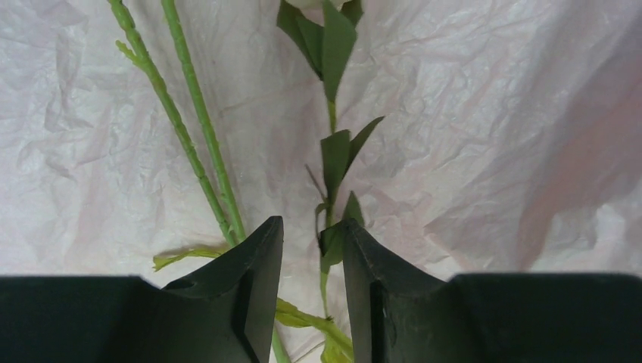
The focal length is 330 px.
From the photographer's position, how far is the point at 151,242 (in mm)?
180

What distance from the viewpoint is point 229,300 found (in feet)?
0.198

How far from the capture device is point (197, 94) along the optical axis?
141 millimetres

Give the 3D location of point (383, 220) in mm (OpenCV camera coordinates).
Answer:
(36, 19, 180)

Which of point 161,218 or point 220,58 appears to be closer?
point 220,58

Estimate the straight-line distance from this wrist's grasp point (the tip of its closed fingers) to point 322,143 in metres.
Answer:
0.038

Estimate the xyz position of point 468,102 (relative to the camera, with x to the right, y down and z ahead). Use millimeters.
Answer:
(71, -39, 152)

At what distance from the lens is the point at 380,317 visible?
0.060 meters

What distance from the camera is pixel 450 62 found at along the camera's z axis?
14.4 cm

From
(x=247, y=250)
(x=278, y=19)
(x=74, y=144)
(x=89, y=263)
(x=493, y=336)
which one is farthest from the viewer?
(x=89, y=263)

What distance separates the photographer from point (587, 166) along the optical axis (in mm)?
149

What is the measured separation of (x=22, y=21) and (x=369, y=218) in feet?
0.592

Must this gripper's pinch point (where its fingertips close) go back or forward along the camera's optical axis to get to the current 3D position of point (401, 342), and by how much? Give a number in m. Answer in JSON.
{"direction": "back", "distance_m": 0.093}

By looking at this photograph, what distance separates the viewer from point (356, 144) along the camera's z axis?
0.523 feet

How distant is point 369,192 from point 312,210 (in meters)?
0.032

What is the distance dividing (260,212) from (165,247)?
59 mm

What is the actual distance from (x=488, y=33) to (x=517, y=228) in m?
0.107

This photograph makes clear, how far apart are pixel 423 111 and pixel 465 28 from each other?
0.038m

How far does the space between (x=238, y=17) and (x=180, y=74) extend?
0.035m

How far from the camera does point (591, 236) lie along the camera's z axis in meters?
0.126

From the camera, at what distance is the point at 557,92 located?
15.1 centimetres

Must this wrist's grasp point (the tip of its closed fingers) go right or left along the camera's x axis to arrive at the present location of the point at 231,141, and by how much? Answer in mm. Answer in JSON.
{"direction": "left", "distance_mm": 38}

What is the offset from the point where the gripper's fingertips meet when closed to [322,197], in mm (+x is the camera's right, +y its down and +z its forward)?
(6, -12, 22)

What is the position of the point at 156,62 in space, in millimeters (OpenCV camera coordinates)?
(-70, -54, 141)

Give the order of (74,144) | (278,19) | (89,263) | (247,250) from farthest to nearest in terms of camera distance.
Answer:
(89,263) > (74,144) > (278,19) > (247,250)

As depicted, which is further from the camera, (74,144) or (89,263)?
(89,263)

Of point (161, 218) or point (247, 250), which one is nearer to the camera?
point (247, 250)
